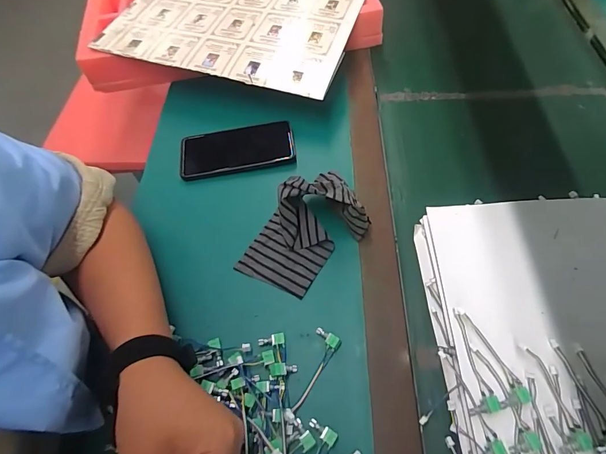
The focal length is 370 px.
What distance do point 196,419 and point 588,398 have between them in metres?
0.336

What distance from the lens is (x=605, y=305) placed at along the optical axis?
0.365 meters

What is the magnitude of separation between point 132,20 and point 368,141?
0.459m

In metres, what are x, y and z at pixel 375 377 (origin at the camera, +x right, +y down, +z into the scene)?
(0.077, 0.159, 0.396)

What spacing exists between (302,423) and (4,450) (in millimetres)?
233

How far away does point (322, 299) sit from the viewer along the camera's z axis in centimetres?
43.4

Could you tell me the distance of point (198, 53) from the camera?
58.1cm

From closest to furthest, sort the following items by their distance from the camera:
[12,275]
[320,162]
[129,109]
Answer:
[12,275]
[320,162]
[129,109]

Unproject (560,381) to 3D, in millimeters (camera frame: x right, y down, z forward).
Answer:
(237, 142, 335)

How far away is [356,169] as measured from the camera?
530 mm

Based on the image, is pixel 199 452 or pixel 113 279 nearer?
pixel 199 452

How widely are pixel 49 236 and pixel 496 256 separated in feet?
1.455

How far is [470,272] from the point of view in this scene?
39.6 centimetres

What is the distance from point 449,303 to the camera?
380mm

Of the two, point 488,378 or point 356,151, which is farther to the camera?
point 356,151

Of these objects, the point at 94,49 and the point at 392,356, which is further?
the point at 94,49

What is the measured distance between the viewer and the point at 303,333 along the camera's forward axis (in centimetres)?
41.3

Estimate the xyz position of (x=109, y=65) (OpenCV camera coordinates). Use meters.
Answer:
(-0.306, -0.258, 0.603)

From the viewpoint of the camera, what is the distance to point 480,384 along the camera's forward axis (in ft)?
1.126

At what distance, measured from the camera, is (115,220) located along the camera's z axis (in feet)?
1.356

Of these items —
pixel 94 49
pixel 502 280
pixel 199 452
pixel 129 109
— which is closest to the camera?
pixel 199 452

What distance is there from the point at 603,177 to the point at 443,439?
1.369 feet

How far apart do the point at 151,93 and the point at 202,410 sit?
0.893 metres
